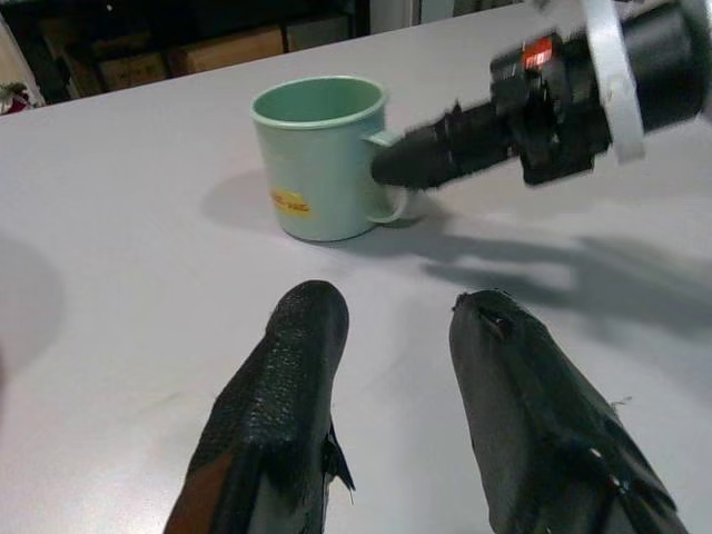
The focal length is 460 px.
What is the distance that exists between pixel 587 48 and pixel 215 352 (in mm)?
208

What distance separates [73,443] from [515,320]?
0.201 meters

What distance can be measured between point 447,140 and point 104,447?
0.201m

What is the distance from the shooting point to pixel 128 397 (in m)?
0.208

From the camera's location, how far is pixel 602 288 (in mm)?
247

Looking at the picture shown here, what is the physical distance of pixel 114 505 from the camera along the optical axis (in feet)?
0.566

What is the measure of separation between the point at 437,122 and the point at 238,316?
14.3 centimetres

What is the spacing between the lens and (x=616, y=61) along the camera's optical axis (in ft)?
0.490

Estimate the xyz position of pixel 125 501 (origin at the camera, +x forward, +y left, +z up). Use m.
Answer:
(0.174, 0.091, -0.091)

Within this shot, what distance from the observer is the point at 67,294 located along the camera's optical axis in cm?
26.4

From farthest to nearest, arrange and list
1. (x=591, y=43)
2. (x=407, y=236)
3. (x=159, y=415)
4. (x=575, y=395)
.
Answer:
1. (x=407, y=236)
2. (x=159, y=415)
3. (x=591, y=43)
4. (x=575, y=395)

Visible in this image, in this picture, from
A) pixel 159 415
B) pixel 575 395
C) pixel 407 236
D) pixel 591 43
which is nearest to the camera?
pixel 575 395

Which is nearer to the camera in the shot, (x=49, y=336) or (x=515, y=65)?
(x=515, y=65)

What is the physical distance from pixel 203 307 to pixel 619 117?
21.4cm

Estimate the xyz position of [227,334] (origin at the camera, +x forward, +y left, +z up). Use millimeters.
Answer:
(234, 69, -35)

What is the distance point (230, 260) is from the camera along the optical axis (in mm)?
281

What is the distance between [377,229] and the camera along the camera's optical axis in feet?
0.975

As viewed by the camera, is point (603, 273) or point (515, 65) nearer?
point (515, 65)

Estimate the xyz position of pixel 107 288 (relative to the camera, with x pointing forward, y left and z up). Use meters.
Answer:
(0.266, 0.150, -0.013)

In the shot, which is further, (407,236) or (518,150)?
(407,236)

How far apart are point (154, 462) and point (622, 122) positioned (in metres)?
0.221

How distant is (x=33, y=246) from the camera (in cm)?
30.3

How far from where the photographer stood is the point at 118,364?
0.731 ft
